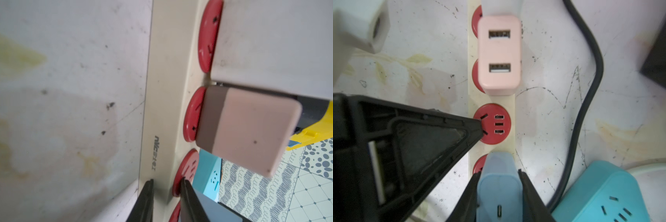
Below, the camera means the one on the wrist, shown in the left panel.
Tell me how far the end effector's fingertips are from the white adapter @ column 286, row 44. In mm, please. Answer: 101 mm
